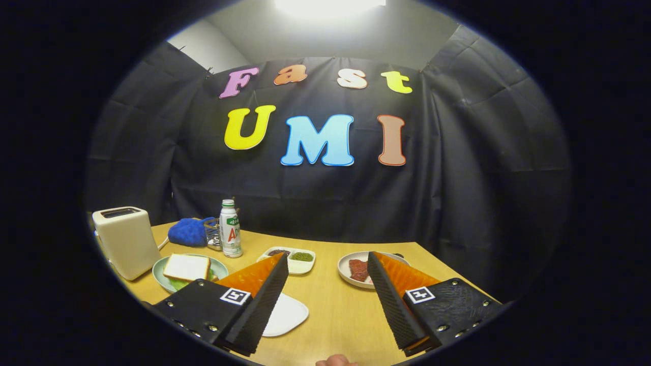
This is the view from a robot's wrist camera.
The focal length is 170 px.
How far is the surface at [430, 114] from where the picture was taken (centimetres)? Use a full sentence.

The surface at [430, 114] has a depth from the camera of 76.6 centimetres.

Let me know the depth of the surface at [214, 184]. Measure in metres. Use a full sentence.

The distance between the lens and the surface at [214, 184] is 0.799 metres.

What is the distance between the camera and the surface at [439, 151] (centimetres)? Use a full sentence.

In this image, the depth of the surface at [439, 151] is roughly 75.0 centimetres.

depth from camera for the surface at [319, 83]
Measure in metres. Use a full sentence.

Seen from the camera, the surface at [319, 83] lies at a depth of 0.822 metres.

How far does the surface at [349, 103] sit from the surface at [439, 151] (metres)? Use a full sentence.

The distance of the surface at [439, 151] from the surface at [349, 103] is about 0.583 metres.

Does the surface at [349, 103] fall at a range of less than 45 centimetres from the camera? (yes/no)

No.

